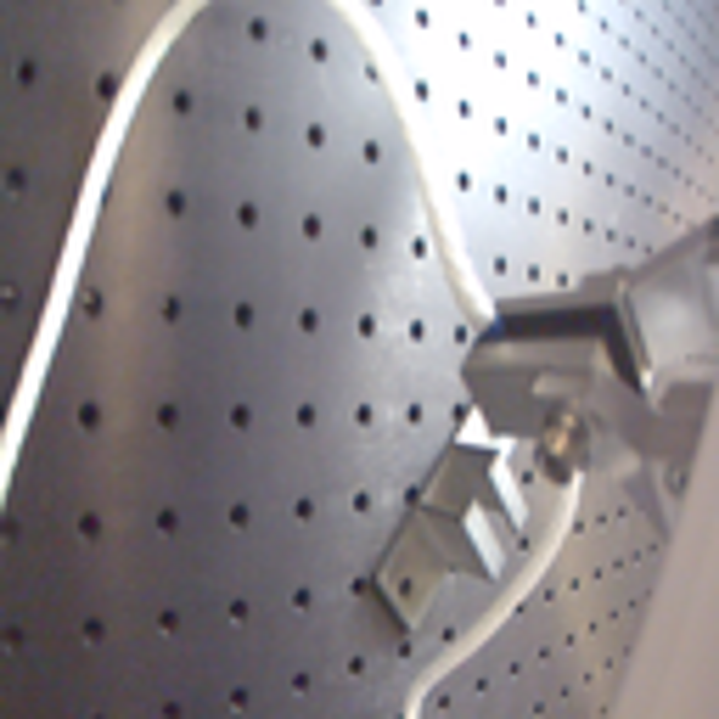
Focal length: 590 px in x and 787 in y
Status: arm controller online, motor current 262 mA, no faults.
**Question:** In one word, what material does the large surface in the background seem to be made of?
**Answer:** Metal

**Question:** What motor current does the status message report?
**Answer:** The reported motor current is 262 mA.

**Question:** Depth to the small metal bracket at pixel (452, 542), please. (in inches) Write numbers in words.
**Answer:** nine inches

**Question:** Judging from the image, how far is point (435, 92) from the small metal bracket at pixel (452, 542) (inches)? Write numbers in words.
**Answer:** five inches

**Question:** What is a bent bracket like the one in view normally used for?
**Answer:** It is normally used to hold or attach one part to another.

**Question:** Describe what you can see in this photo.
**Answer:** A grey metal surface covered in rows of small round holes fills the background. A white cord or tube loops across it, and a bent metal bracket sits near the lower middle. On the right is a blurry grey mechanical part with a small brass-coloured screw or fitting.

